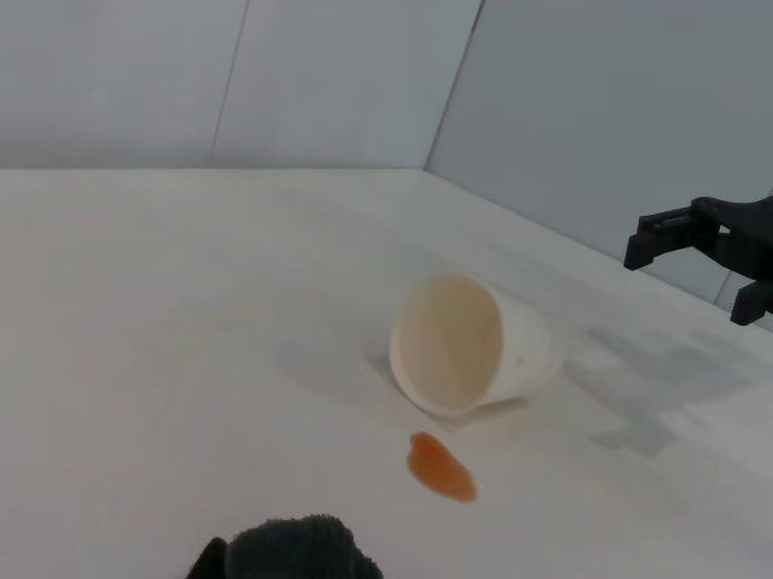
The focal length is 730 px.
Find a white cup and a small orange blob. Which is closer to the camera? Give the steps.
White cup: at (465, 344), depth ≈ 39.0 cm
Small orange blob: at (443, 468), depth ≈ 33.8 cm
Comparison: 33.8 < 39.0
Answer: small orange blob
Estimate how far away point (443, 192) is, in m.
0.901
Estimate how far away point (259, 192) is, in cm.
62.6
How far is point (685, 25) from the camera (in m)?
0.798
